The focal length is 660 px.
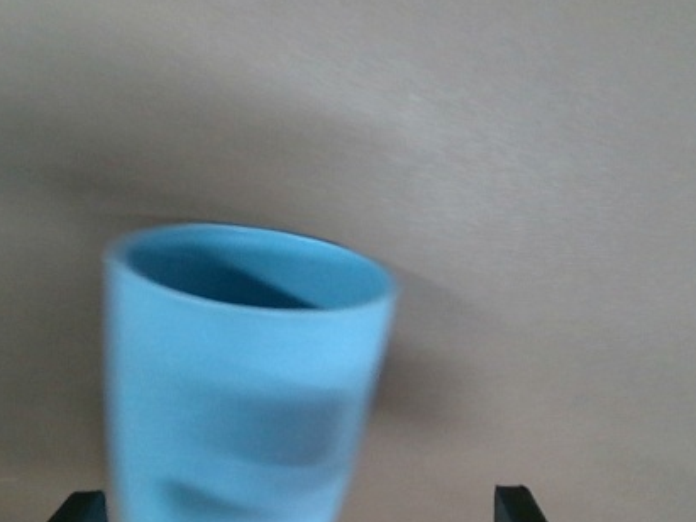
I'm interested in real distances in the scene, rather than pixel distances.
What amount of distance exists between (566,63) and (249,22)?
9.9 cm

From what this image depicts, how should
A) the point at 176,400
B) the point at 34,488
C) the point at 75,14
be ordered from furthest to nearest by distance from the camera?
the point at 34,488 > the point at 75,14 > the point at 176,400

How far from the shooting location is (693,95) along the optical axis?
0.211 m

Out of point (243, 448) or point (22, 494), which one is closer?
point (243, 448)

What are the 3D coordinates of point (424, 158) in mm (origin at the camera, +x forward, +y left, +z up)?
(208, -24, 32)

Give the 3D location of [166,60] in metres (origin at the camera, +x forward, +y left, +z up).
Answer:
(0.198, 0.055, 0.061)

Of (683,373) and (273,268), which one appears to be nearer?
(273,268)

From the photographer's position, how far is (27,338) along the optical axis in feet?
0.691

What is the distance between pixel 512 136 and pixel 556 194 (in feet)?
0.079

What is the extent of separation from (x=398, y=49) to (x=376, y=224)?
0.054 m

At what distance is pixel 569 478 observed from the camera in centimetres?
23.3

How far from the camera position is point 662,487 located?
0.236 m

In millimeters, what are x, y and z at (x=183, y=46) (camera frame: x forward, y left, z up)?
(197, 50, 65)

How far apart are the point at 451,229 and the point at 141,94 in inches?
4.15

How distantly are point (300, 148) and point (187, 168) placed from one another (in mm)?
36

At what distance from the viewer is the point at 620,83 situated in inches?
8.21

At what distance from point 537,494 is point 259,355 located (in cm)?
13.6

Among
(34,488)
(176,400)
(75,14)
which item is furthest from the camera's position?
(34,488)

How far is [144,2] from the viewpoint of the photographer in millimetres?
194

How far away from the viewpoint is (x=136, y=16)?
195mm

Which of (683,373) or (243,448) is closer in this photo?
(243,448)

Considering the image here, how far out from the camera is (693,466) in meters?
0.236

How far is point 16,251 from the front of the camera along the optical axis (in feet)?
0.672
